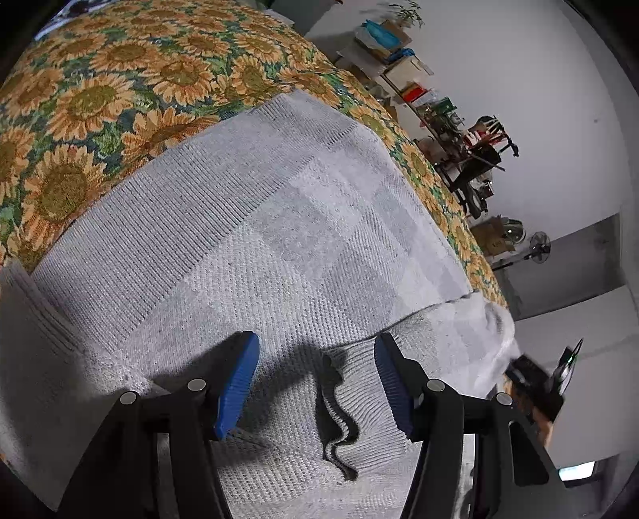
what depth is the ribbed cuff at (351, 415) at
In centimeters, please. A rough figure will do. Answer in JSON. -> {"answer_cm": 13}
What is the distance between the camera and the grey checked knit sweater at (279, 224), in centimeters? A rough figure will do. Answer in JSON. -> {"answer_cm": 15}
Depth difference? the spot at pixel (482, 107) vs. the spot at pixel (170, 132). In centimeters, please. A rough figure will do. Answer in JSON. -> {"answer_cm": 135}
how far the spot at pixel (306, 166) from the spot at pixel (467, 189)
In centimeters, please. A rough figure will do. Answer in JSON. -> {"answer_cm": 213}
Say whether the spot at pixel (467, 189) sits closer to the lens than the spot at pixel (337, 476) does. Answer in JSON. -> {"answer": false}
What distance is the spot at pixel (244, 279) from the camera at, in centimeters? A rough figure will do. Answer in JSON. -> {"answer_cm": 13}
Depth reading at the spot at pixel (191, 282), in centimeters? A rough figure will do. Answer in JSON. -> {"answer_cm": 11}
